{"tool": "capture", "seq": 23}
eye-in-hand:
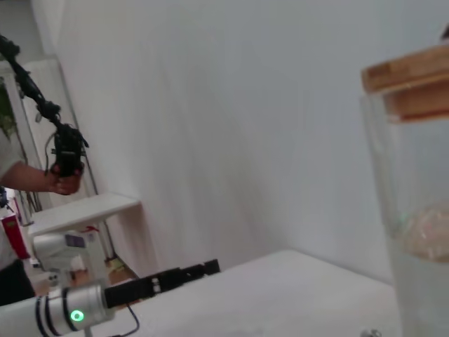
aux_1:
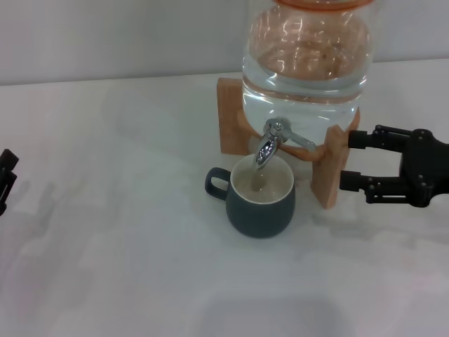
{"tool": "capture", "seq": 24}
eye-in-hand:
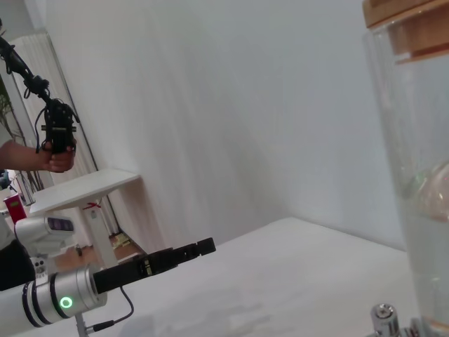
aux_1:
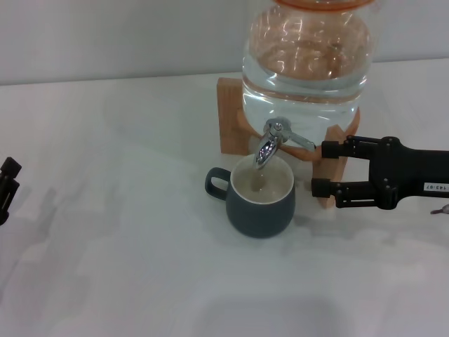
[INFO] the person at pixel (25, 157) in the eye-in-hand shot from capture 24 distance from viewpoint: 111.9 cm.
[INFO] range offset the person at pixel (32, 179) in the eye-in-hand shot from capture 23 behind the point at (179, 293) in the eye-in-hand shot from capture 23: 31.7 cm.
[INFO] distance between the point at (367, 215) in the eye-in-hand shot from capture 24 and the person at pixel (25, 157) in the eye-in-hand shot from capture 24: 87.1 cm.
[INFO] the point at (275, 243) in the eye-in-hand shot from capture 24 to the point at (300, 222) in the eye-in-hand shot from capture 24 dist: 9.6 cm.
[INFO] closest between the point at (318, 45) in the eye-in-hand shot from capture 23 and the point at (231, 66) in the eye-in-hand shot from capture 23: The point at (318, 45) in the eye-in-hand shot from capture 23.
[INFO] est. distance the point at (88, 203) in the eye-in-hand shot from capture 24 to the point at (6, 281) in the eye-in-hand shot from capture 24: 113.2 cm.
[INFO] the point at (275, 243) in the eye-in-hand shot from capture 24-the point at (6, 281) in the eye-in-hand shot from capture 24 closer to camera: The point at (275, 243) in the eye-in-hand shot from capture 24.
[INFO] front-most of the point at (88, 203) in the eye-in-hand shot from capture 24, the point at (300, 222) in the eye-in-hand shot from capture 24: The point at (300, 222) in the eye-in-hand shot from capture 24.
